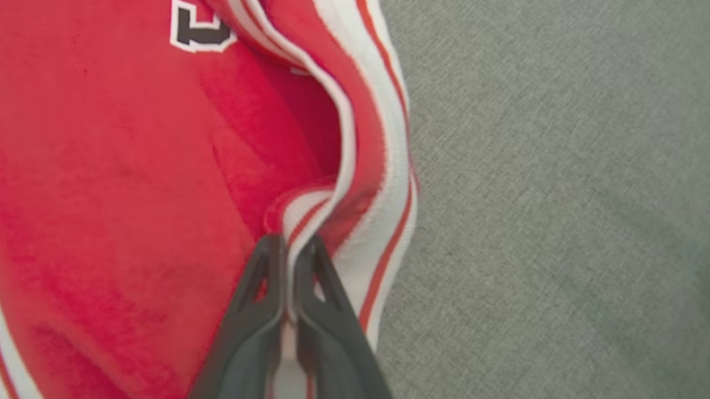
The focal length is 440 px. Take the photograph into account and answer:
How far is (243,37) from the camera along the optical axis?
0.127 metres

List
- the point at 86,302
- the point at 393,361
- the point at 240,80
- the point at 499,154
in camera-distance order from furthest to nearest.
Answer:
the point at 499,154
the point at 393,361
the point at 240,80
the point at 86,302

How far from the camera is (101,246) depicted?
99 mm

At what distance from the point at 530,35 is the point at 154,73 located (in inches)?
7.62

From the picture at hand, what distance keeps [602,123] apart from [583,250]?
68mm

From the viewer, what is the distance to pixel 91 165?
0.341 ft

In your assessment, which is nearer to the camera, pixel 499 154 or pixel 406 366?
pixel 406 366

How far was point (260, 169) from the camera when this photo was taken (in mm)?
123

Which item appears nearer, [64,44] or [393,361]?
[64,44]

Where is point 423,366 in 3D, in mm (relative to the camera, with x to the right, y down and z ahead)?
(25, 61, 163)

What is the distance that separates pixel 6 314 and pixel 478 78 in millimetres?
209

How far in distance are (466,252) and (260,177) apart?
0.318 ft

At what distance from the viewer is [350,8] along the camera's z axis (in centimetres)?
13.3

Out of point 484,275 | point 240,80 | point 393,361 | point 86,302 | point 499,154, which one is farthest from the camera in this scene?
point 499,154

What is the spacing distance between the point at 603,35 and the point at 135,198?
25.3 centimetres

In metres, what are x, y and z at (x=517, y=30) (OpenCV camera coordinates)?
(0.080, -0.084, 0.240)

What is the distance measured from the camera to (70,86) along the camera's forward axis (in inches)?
4.31

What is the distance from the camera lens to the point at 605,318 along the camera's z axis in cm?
19.6

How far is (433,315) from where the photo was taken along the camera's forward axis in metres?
0.171

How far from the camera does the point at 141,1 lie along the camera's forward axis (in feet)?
0.417

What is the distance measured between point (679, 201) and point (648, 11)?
0.377 ft

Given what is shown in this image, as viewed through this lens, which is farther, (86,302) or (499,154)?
(499,154)

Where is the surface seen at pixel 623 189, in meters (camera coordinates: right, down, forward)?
(0.120, -0.004, 0.222)
